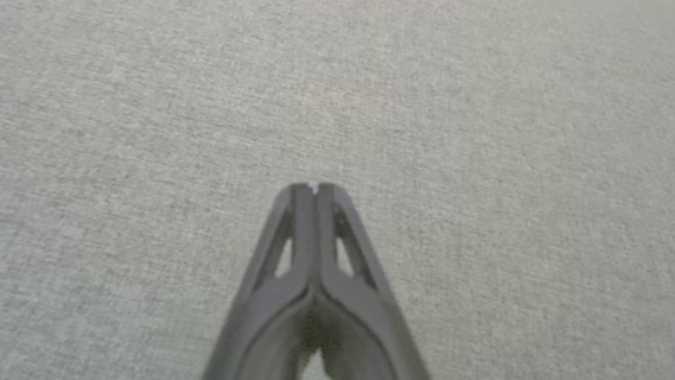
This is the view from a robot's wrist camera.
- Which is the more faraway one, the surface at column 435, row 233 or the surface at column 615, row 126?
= surface at column 615, row 126
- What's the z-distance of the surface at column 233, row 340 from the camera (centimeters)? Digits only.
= 7.2
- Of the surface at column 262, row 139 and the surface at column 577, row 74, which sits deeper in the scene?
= surface at column 577, row 74
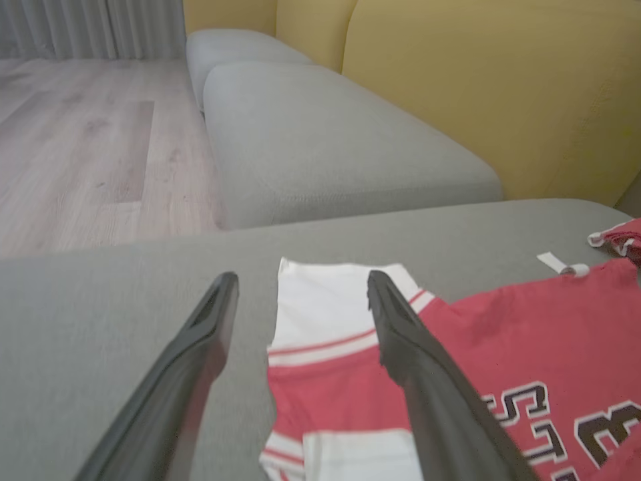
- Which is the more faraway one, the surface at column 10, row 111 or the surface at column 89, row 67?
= surface at column 89, row 67
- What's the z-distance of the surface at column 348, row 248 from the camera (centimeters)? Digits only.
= 38.2
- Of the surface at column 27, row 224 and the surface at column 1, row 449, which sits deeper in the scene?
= surface at column 27, row 224
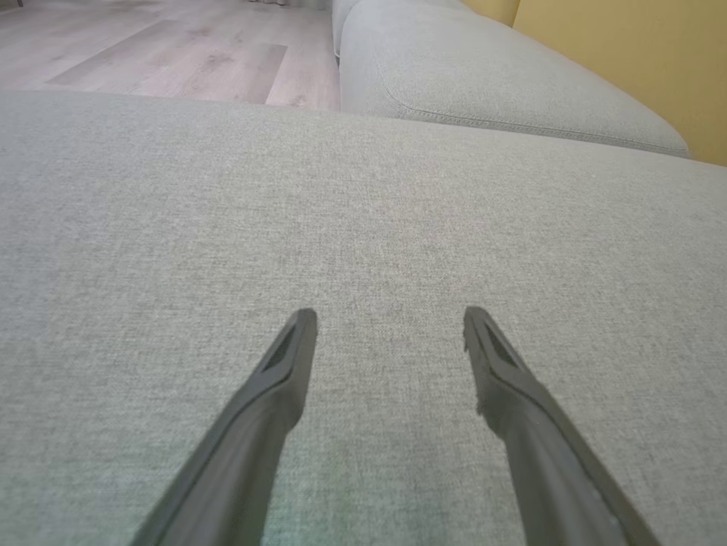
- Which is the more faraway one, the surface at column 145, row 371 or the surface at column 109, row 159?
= surface at column 109, row 159
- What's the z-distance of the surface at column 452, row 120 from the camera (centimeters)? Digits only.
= 50.8
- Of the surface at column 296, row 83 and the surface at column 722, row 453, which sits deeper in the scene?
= surface at column 296, row 83
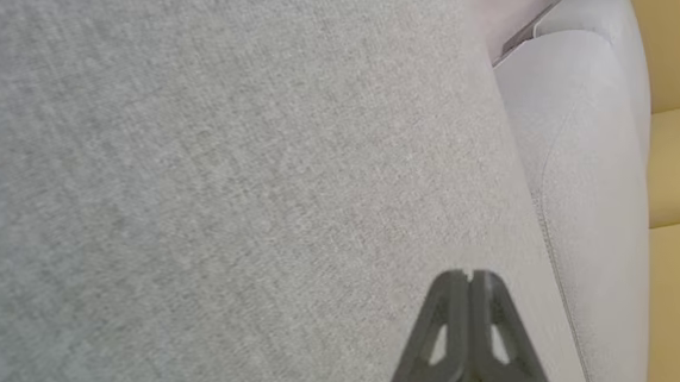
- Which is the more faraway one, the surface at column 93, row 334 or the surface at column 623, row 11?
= surface at column 623, row 11
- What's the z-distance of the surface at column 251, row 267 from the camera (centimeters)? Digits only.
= 17.7
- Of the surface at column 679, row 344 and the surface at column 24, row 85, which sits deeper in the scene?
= surface at column 679, row 344
